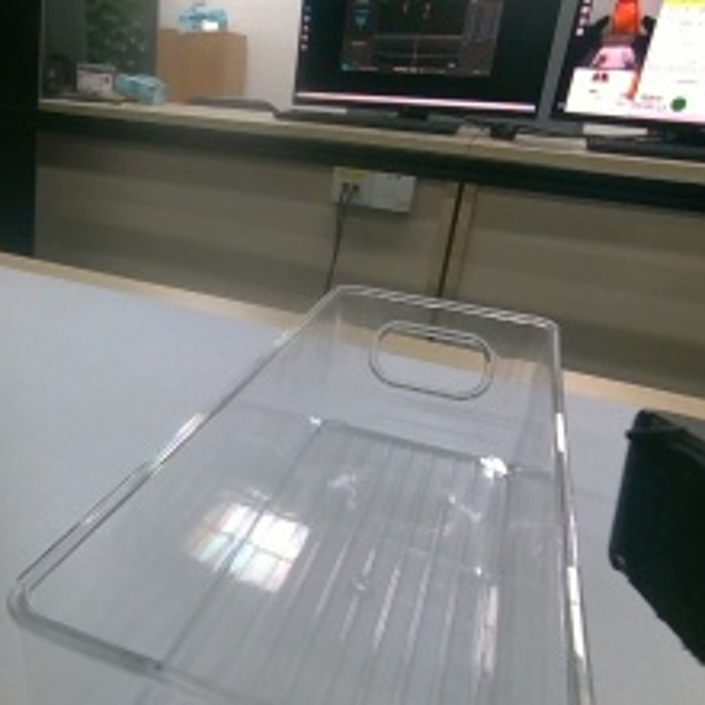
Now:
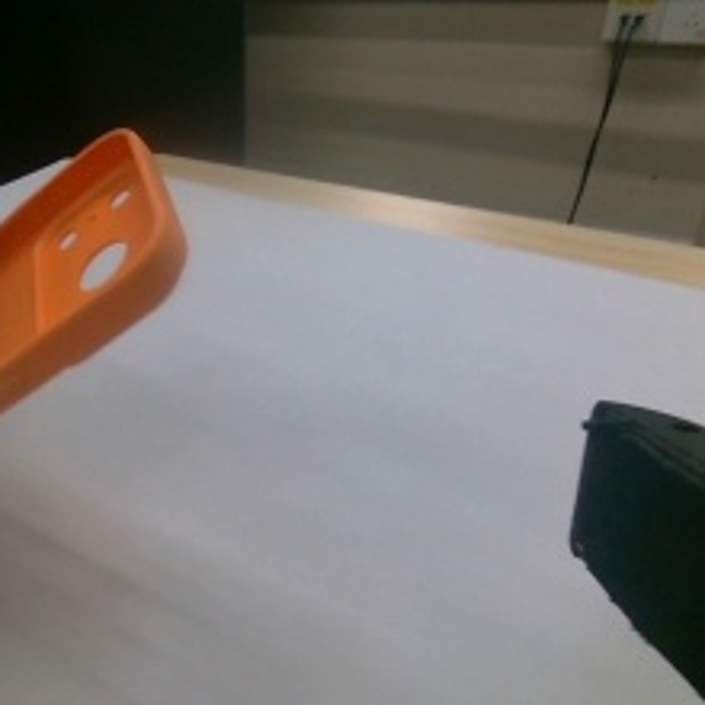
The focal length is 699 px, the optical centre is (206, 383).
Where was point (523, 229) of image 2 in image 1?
[218, 304]
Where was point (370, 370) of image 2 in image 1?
[54, 374]
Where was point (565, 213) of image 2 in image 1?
hidden
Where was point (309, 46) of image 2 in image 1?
[98, 180]
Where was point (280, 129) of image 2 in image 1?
[71, 250]
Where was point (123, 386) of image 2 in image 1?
out of view
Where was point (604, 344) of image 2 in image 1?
[236, 363]
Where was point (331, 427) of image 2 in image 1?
[9, 407]
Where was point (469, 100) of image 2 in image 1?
[232, 238]
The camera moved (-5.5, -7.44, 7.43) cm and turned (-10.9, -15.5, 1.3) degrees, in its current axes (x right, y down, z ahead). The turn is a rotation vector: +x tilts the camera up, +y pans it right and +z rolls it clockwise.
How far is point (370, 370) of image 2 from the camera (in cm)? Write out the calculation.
Match in image 1: (54, 374)
Lens distortion: small
With the camera's turn undone = (54, 374) rotated by (10.9, 15.5, -1.3) degrees = (243, 241)
Parallax in y = 241 - 370 = -129 px
Pixels from centre = 241 - 383 = -142 px
Depth = (focal length * move down - pixels from centre * move ahead) / parallax = (699 * (-7.44) - (-142) * 7.43) / (-129) = (-5200.56 - (-1055.06)) / (-129) = -4145.5 / (-129) = 32.1 cm
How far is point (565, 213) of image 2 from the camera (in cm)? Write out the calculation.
Match in image 1: hidden, so can't triangulate
Depth by eye ~ 138.7 cm
